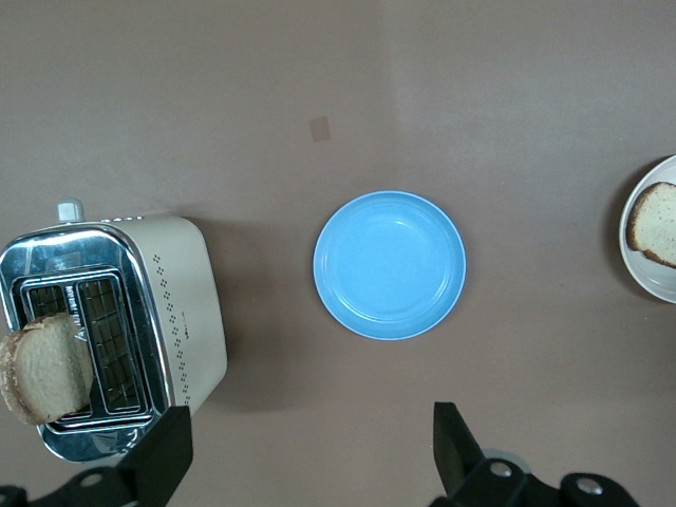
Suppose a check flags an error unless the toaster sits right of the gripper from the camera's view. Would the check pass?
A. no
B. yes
A
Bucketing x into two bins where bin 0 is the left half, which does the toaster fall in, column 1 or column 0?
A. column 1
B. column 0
B
